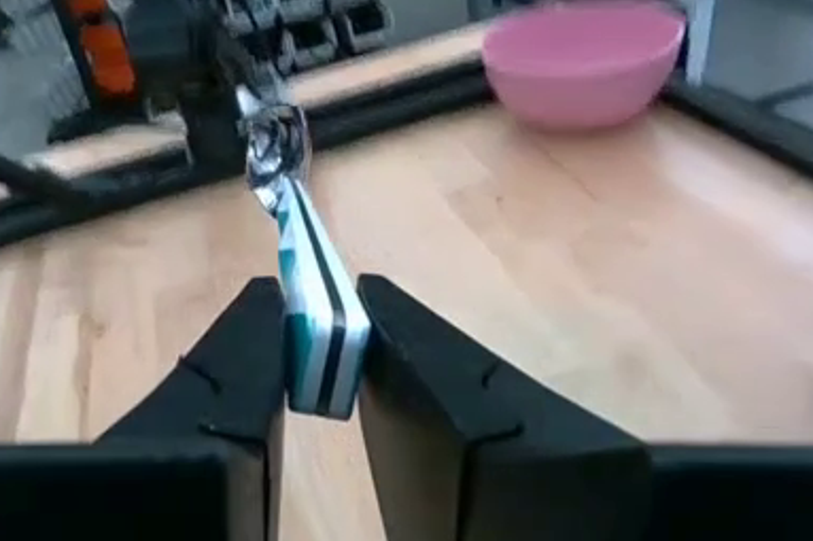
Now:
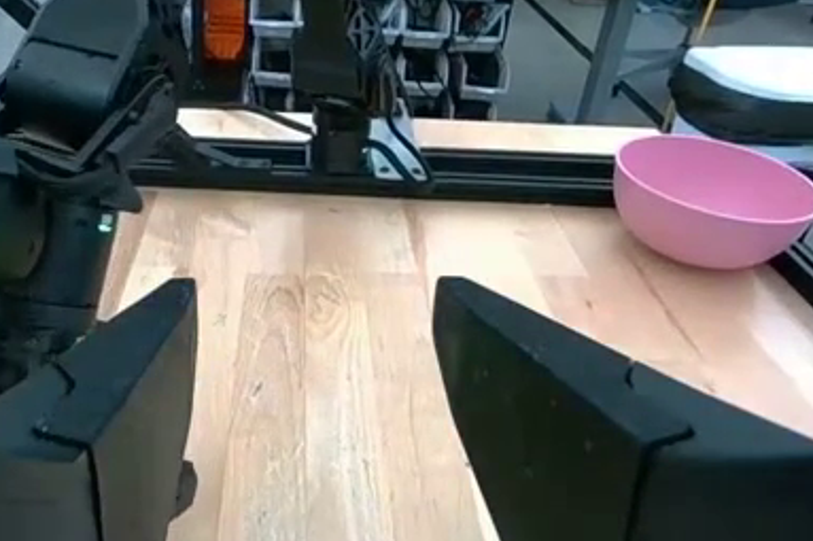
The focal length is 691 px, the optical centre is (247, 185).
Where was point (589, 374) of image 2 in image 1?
on the gripper
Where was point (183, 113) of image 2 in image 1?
[55, 157]
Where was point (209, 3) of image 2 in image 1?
[87, 42]
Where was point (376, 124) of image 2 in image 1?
[244, 98]
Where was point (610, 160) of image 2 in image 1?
[478, 55]
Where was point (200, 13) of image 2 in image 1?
[82, 54]
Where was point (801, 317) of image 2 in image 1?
[702, 142]
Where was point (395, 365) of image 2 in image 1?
hidden
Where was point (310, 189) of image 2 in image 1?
[201, 185]
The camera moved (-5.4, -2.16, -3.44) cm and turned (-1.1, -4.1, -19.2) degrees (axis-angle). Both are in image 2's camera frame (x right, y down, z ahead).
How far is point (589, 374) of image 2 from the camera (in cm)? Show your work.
In image 1: it moves with the camera, so can't triangulate
Estimated depth ~ 7.1 cm
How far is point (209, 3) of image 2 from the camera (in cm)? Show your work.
In image 1: (87, 42)
Lens distortion: small
Without the rotation = (87, 42) rotated by (1.1, 4.1, 19.2) degrees = (194, -6)
Shift in x = 194 - 209 = -15 px
Pixels from centre = 194 - 247 = -53 px
Depth = (focal length * move right - pixels from centre * move ahead) / shift = (691 * (-5.4) - (-53) * (-3.44)) / (-15) = (-3731.4 - 182.32) / (-15) = -3913.72 / (-15) = 260.9 cm
